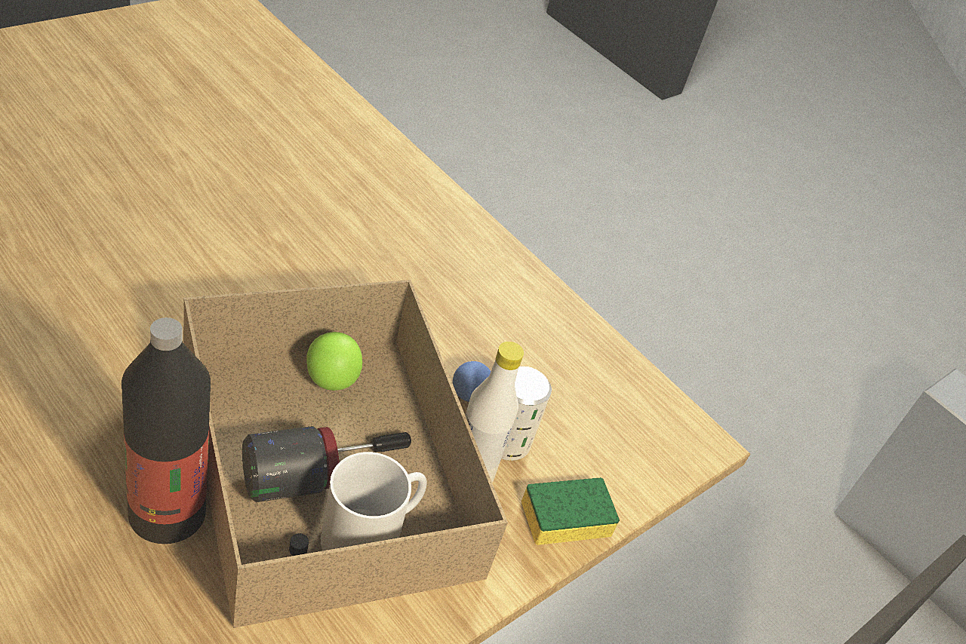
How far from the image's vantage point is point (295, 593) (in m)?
1.150

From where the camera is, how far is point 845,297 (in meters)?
3.120

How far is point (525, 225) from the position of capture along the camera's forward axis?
3052mm

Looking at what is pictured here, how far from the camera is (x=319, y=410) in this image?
1.398m

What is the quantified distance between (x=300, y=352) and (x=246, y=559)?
338 millimetres

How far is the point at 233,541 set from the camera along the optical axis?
3.609 ft

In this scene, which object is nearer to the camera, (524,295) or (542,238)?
(524,295)

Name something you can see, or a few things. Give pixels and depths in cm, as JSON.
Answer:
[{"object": "jar", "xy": [288, 462], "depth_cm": 123.8}, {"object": "sponge", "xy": [569, 510], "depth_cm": 132.2}]

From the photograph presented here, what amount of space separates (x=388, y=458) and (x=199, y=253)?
531 mm

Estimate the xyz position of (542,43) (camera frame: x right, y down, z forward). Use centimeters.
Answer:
(21.7, -101.0, 383.0)

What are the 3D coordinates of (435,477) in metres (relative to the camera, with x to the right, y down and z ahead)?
(-0.061, 0.200, 1.359)

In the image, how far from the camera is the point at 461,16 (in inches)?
151.55

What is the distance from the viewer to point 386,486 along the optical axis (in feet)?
4.117

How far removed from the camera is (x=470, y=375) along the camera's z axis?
1429mm

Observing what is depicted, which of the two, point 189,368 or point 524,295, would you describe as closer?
point 189,368

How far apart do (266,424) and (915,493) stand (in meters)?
1.569

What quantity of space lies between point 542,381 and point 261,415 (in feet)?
1.206

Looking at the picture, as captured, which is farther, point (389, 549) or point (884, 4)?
point (884, 4)
